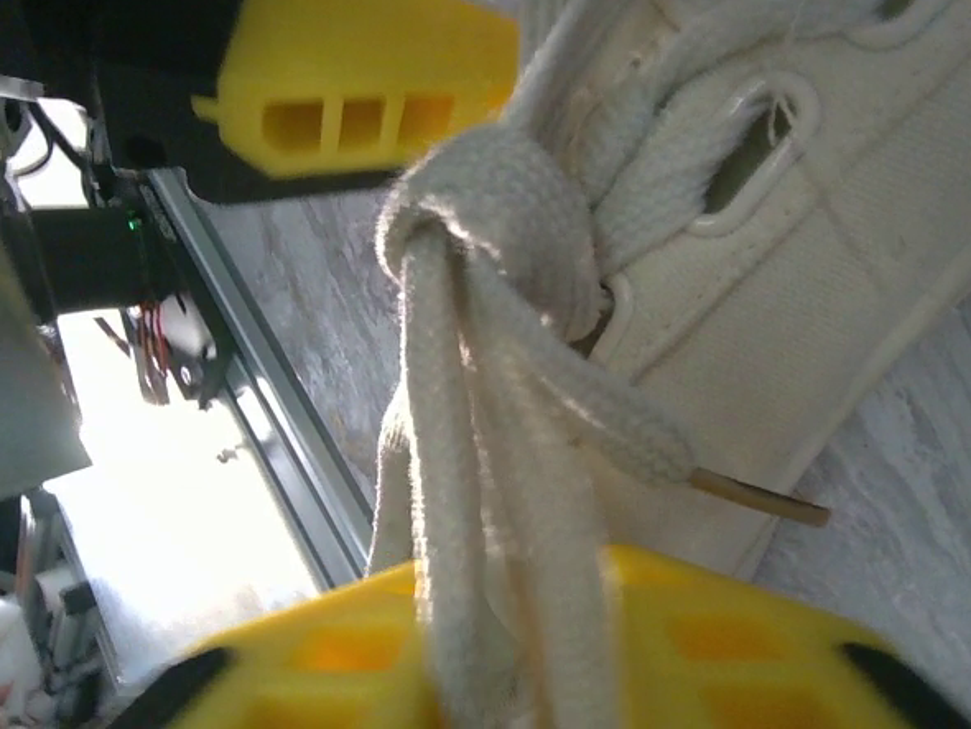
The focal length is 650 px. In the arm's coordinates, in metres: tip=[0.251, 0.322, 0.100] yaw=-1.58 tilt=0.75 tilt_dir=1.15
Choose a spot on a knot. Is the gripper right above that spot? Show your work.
Knot: pixel (492, 213)
Going straight down, the gripper lands at: (761, 431)
Offset right in the image ≈ 0.004 m
Offset up in the image ≈ 0.052 m
Image right, in the arm's axes = (cos(yaw), sin(yaw)) = (cos(-1.58), sin(-1.58)) = (-0.009, -1.000)
Image up, in the arm's axes = (-sin(yaw), cos(yaw)) = (1.000, -0.009)
Move = offset right × image right + offset up × image up = 0.004 × (-0.009, -1.000) + 0.052 × (1.000, -0.009) = (0.052, -0.004) m
Goal = tip + move = (0.251, 0.322) + (0.052, -0.004) = (0.303, 0.318) m
Length of the move = √(0.052² + (-0.004)²) = 0.052 m
Lined up (within 0.02 m)? 0.052 ≥ 0.02, so no
